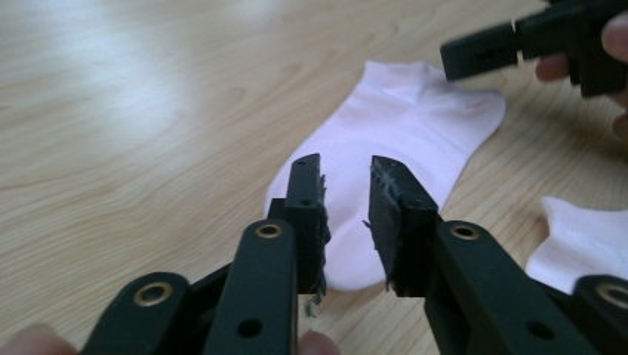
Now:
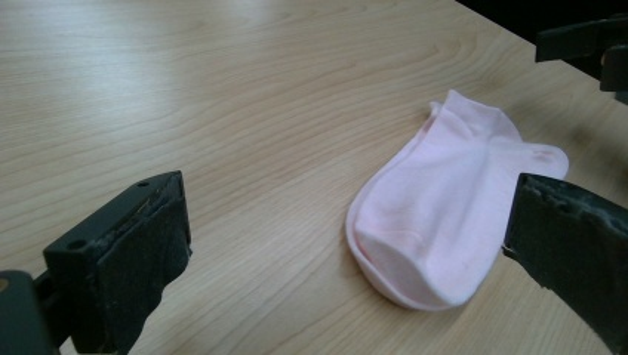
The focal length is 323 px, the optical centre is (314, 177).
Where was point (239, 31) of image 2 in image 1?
[233, 117]
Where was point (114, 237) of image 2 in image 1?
on the gripper
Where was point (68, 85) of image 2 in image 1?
out of view
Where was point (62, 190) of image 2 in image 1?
out of view
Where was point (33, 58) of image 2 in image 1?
out of view
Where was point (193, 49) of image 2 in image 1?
[169, 171]
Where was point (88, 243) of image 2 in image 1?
on the gripper
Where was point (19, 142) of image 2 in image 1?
out of view
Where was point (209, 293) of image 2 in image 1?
out of view
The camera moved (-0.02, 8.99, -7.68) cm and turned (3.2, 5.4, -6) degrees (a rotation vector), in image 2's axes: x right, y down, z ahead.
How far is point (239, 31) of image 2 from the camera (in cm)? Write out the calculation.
Match in image 1: (233, 117)
Lens distortion: small
With the camera's turn undone = (233, 117) rotated by (-3.2, -5.4, 6) degrees = (207, 124)
Shift in y = 124 - 31 = 93 px
Pixels from centre = 124 - 177 = -53 px
Depth = (focal length * move down - pixels from centre * move ahead) / shift = (323 * 8.99 - (-53) * (-7.68)) / 93 = (2903.77 - 407.04) / 93 = 2496.73 / 93 = 26.8 cm
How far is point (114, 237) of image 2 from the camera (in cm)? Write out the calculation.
Match in image 1: it moves with the camera, so can't triangulate
Estimated depth ~ 5.9 cm
